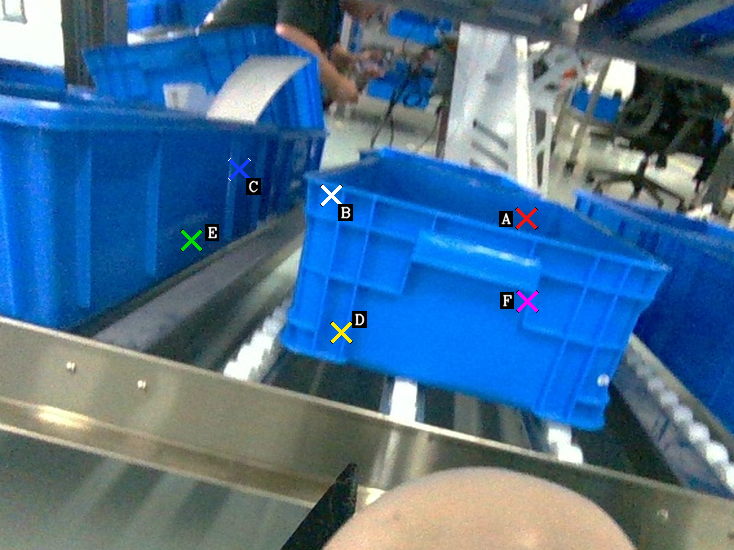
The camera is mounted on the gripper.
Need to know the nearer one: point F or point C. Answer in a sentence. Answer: It's point F.
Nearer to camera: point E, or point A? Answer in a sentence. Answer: Point E is the nearer one.
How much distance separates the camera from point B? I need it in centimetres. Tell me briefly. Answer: Estimated at 43.9 cm.
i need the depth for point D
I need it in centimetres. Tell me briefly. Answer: Close to 48.1 cm.
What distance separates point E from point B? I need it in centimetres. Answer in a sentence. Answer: The distance is about 25.3 cm.
